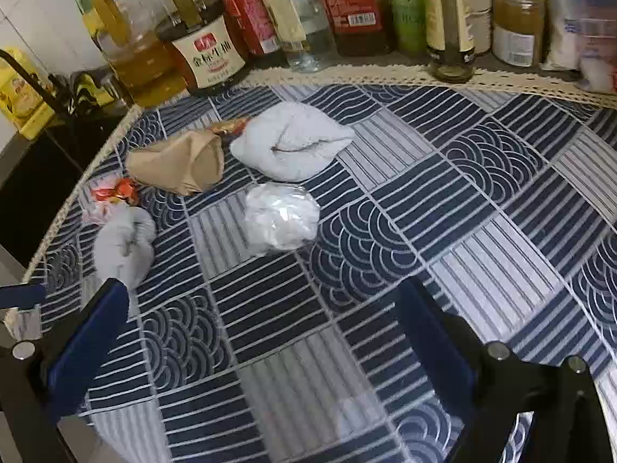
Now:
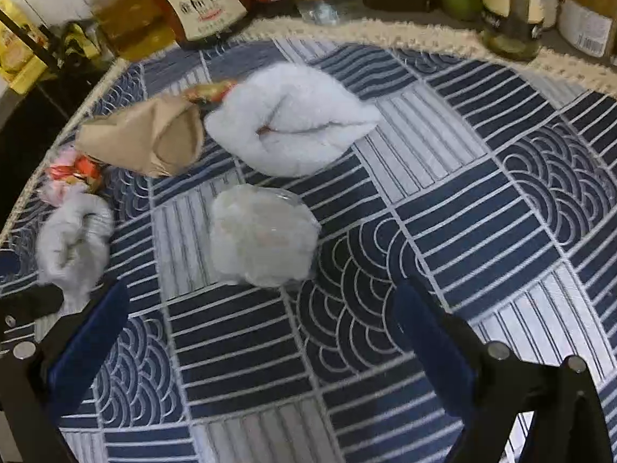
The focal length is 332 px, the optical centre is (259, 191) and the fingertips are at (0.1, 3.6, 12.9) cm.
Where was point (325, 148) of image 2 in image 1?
[318, 159]
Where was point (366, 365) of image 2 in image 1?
[364, 296]
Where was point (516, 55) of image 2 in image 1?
[456, 78]
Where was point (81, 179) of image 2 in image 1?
[123, 199]
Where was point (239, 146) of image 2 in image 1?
[257, 162]
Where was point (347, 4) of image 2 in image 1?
[325, 53]
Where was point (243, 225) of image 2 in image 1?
[271, 209]
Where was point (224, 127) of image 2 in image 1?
[245, 149]
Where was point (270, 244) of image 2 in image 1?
[290, 220]
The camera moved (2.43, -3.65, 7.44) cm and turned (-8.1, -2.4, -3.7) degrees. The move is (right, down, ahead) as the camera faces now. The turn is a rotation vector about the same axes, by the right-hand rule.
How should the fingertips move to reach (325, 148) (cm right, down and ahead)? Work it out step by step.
In image 1: (318, 159)
Lens distortion: small
Without the rotation = (318, 159) rotated by (8.1, 2.4, 3.7) degrees = (338, 115)
Parallax in y = 115 - 148 = -33 px
Pixels from centre = 115 - 191 = -76 px
Depth = (focal length * move down - pixels from centre * move ahead) / parallax = (332 * (-3.65) - (-76) * 7.44) / (-33) = (-1211.8 - (-565.44)) / (-33) = -646.36 / (-33) = 19.6 cm
Right of the camera = (x - centre x) * depth / focal length = (325 - 259) * 19.6 / 332 = 3.9 cm
Down from the camera = (y - centre y) * depth / focal length = (148 - 191) * 19.6 / 332 = -2.5 cm
From the fingertips = (right, down, depth) - fingertips = (3.9, -2.5, 19.6) - (0.1, 3.6, 12.9) = (3.8, -6.1, 6.7) cm
Between the fingers? no
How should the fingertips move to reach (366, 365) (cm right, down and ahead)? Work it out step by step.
In image 1: (364, 296)
Lens distortion: too large to triangulate
Depth by eye ≈ 13.4 cm
Right of the camera ≈ 5.0 cm
Down from the camera ≈ 8.1 cm
From the fingertips = (right, down, depth) - fingertips = (5.0, 8.1, 13.4) - (0.1, 3.6, 12.9) = (4.9, 4.5, 0.5) cm
Between the fingers? no
